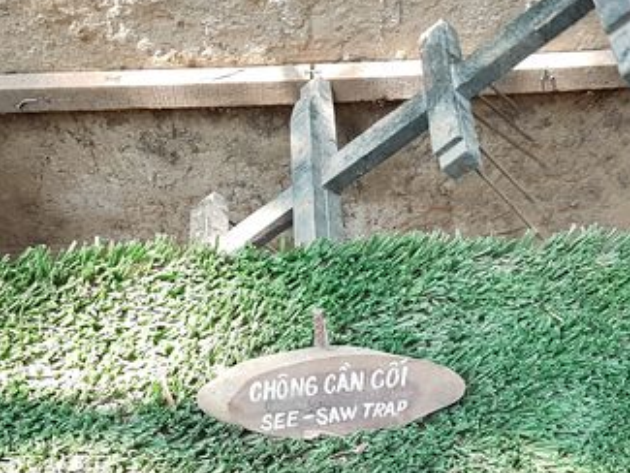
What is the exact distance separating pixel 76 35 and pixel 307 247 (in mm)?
1421

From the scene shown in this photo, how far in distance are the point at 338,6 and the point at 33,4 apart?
3.09 feet

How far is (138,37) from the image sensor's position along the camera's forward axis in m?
3.03

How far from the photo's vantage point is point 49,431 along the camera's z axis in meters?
1.85

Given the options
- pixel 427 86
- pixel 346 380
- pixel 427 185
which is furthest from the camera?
pixel 427 185

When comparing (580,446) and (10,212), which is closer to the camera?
(580,446)

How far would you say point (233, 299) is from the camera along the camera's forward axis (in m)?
1.94

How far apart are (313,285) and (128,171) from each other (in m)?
1.65

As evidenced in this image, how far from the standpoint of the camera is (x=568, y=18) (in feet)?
6.98

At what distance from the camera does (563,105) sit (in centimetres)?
322

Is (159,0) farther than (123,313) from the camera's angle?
Yes

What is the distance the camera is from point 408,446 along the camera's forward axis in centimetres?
185

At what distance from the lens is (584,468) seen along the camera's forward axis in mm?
1819

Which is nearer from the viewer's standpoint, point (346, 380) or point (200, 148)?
point (346, 380)

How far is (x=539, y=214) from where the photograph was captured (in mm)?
3557

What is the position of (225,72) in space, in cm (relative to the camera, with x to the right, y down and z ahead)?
(-30, -55, 311)

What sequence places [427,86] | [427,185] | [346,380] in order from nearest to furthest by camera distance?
[346,380], [427,86], [427,185]

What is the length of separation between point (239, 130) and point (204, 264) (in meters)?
1.39

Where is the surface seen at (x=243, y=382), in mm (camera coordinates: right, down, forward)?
(-135, 278, 1788)

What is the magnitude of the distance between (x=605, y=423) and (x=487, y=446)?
0.24m

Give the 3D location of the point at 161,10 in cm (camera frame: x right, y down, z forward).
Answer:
(-48, -71, 293)

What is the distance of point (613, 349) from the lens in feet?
6.25

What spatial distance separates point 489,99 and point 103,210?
1.50m
